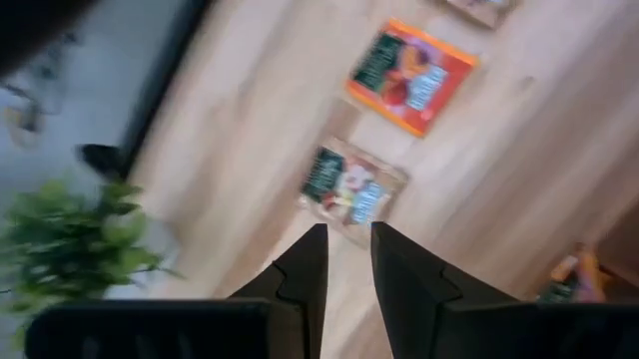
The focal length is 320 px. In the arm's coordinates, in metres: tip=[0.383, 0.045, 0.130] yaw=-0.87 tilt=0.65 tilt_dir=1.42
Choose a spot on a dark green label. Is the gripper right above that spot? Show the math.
Dark green label: pixel (380, 60)
Spot straight below the gripper: (422, 229)
Gap right in the image: about -0.024 m
Gap up in the image: about 0.129 m
Image right, in the arm's axes = (cos(yaw), sin(yaw)) = (cos(-0.87), sin(-0.87)) = (0.645, -0.764)
Image up, in the arm's axes = (-sin(yaw), cos(yaw)) = (0.764, 0.645)
Move = gap right * image right + gap up * image up = -0.024 * (0.645, -0.764) + 0.129 * (0.764, 0.645) = (0.083, 0.102) m
New position = tip + move = (0.383, 0.045) + (0.083, 0.102) = (0.466, 0.147) m
Length of the move = sqrt(0.083^2 + 0.102^2) = 0.132 m
Lined up (within 0.02 m)? 0.132 >= 0.02, so no
